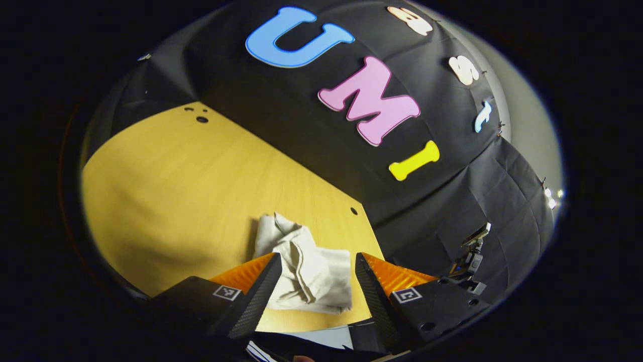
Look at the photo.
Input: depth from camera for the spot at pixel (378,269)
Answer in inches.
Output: approximately 4.1 inches
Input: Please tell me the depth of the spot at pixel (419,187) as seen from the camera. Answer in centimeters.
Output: approximately 80.4 centimeters
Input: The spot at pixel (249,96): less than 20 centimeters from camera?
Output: no
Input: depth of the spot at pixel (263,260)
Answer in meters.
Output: approximately 0.121 meters
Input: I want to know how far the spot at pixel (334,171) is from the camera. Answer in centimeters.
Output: approximately 72.4 centimeters
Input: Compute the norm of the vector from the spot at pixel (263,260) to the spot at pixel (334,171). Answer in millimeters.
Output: approximately 629 millimeters
